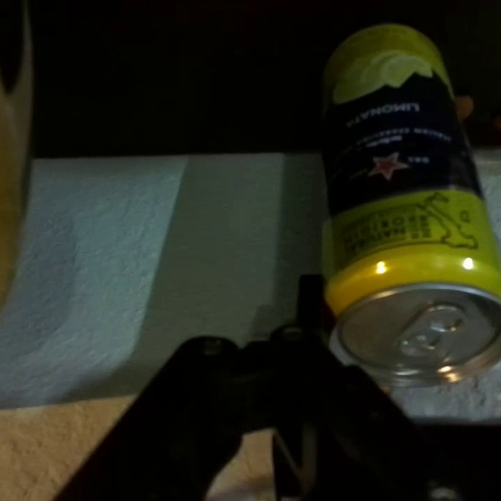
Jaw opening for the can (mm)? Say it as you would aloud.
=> Fifty millimetres
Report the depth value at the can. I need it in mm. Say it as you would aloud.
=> One hundred fifty-one millimetres
